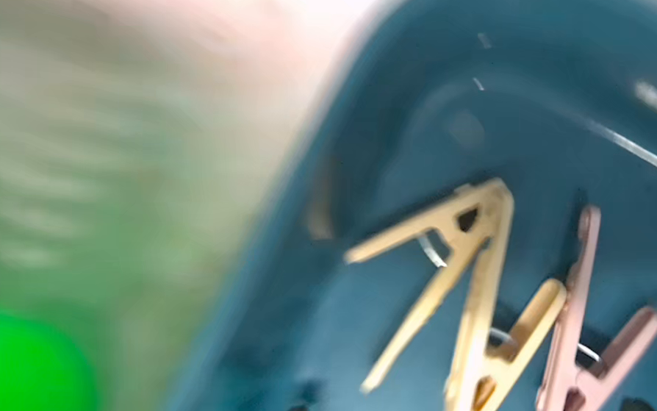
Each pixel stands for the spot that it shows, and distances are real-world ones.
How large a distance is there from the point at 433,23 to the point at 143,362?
0.498 ft

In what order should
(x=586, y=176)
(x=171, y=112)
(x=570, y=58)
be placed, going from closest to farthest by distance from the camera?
(x=570, y=58), (x=586, y=176), (x=171, y=112)

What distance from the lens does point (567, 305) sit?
168 mm

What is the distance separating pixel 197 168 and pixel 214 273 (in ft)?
0.122

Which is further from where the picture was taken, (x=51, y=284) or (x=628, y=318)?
(x=51, y=284)

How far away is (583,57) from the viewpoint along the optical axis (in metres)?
0.145

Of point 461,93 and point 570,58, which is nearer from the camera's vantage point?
point 570,58

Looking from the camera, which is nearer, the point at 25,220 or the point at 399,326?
the point at 399,326

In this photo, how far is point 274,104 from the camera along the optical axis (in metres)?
0.201

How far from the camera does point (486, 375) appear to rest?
17.2 centimetres

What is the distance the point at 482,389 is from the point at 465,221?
2.16 inches

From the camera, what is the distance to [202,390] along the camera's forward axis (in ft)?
0.423

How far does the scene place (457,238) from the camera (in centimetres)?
17.6

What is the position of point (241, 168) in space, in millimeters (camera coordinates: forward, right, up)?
(203, -31, 14)

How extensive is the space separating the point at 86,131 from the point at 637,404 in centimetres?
20.4

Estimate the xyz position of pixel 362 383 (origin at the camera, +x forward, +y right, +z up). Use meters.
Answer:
(0.187, 0.014, -0.058)

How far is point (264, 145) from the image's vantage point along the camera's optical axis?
0.202 m

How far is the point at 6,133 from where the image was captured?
0.220m

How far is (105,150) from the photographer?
0.213 meters

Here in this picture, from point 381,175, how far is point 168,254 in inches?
3.27

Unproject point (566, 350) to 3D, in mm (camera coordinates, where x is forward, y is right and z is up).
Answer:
(166, 83, -48)

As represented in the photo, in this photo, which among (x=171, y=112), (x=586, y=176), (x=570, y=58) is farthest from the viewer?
(x=171, y=112)

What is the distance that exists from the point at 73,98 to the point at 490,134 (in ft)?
0.526
